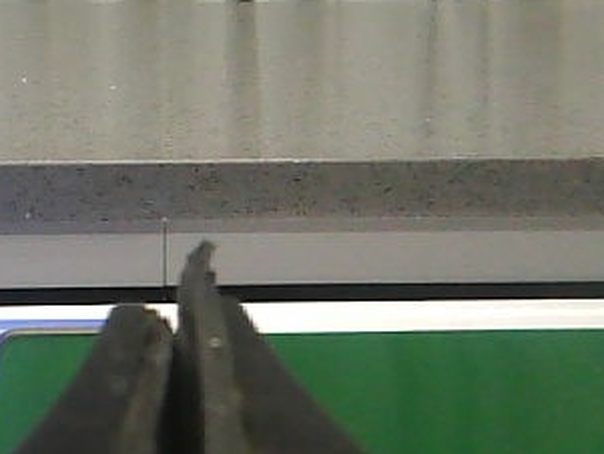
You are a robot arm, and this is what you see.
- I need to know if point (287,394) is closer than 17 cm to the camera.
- yes
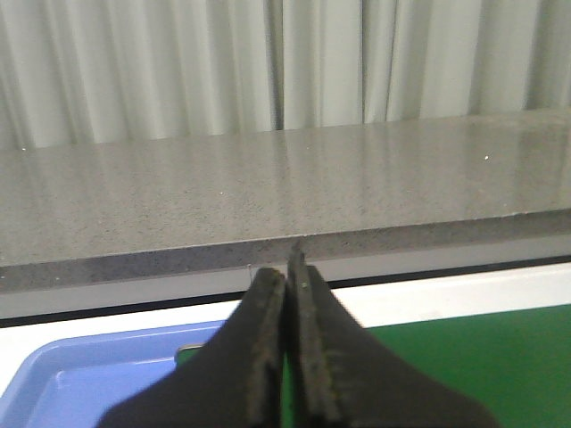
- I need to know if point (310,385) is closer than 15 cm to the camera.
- yes
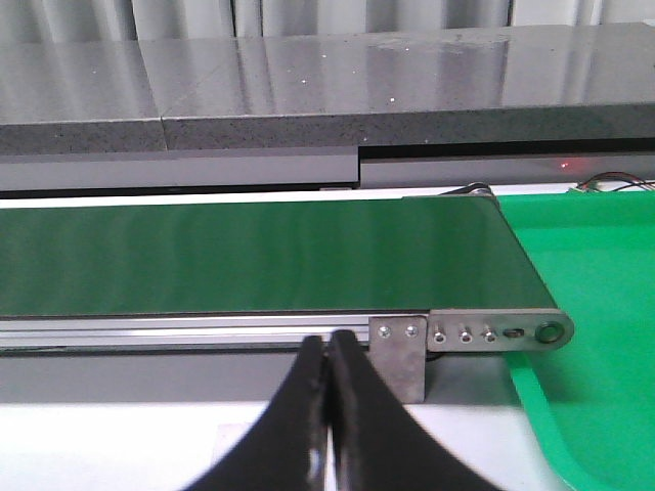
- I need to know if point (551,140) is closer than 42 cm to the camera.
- no
